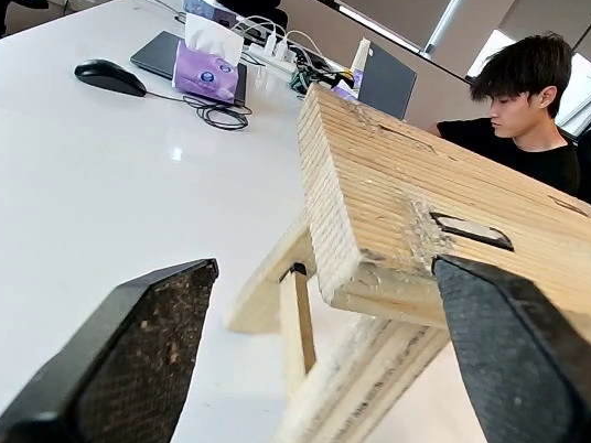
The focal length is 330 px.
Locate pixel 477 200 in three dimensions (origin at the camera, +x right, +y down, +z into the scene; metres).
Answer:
(0.096, -0.011, 0.172)

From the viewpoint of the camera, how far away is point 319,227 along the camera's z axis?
127 millimetres

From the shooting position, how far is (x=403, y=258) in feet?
0.34

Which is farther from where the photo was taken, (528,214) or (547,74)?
(547,74)

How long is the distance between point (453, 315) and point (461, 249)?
47 mm

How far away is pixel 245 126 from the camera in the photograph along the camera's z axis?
0.69 metres

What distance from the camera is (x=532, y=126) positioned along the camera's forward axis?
0.94 meters

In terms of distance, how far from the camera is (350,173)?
137 mm

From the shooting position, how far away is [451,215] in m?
0.14

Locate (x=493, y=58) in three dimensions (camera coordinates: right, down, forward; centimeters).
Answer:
(55.6, -45.5, 94.4)

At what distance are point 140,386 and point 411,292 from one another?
0.08 m

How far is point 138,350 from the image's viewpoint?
2.46 inches

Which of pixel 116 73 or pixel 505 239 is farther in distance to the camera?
pixel 116 73

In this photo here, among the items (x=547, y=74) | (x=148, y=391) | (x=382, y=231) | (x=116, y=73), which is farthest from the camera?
(x=547, y=74)

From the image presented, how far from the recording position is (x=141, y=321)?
0.210 ft

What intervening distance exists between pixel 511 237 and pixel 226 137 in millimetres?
549

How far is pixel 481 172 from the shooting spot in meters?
0.21

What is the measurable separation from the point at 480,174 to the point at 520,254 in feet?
0.27

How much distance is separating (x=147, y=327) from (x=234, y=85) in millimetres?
702

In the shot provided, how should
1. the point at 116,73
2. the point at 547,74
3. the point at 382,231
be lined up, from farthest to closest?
the point at 547,74 > the point at 116,73 > the point at 382,231

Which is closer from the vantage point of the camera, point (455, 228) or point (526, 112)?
point (455, 228)

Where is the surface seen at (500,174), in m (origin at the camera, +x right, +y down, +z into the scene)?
(0.141, -0.032, 0.226)

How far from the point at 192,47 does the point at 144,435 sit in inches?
28.71
